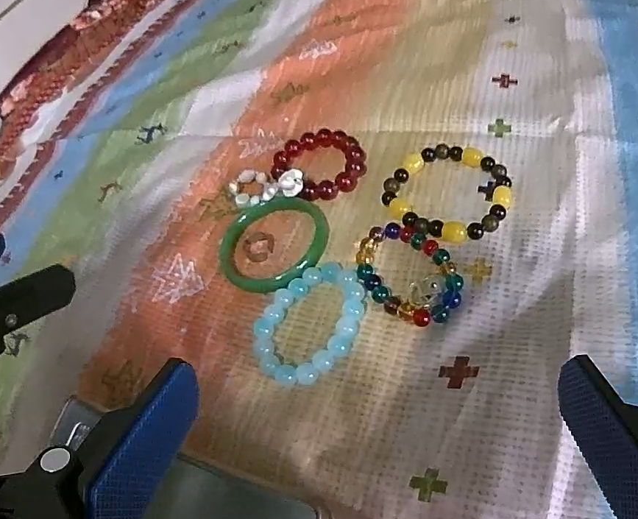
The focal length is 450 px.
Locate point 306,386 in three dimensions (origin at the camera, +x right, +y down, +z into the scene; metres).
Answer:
(-0.008, 0.066, 0.230)

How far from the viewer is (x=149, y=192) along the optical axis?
371mm

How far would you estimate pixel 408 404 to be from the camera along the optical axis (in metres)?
0.208

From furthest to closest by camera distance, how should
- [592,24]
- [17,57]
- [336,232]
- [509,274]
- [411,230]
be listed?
[17,57], [592,24], [336,232], [411,230], [509,274]

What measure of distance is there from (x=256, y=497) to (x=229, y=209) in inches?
9.10

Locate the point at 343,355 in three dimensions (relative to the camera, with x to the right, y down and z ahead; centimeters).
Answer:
(1.2, 5.0, 23.4)

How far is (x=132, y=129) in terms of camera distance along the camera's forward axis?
453 mm

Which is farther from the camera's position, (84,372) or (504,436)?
(84,372)

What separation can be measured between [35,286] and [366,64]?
333mm

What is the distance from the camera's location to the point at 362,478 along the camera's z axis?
0.191 m

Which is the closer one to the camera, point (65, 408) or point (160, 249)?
point (65, 408)

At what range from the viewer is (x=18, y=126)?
62.3 centimetres

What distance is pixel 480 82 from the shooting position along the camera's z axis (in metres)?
0.316

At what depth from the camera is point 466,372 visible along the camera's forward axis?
0.674ft

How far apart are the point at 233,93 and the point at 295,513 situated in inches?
15.47

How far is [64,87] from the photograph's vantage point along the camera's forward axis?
0.647 meters

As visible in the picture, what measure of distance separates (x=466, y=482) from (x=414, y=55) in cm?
34.3

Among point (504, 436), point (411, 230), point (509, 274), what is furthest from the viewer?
point (411, 230)

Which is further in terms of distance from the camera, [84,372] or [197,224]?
[197,224]

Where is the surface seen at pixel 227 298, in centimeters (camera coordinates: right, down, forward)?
(-5.8, 2.4, 28.1)

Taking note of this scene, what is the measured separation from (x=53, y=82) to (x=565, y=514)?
2.942ft

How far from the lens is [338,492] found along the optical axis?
0.191 metres
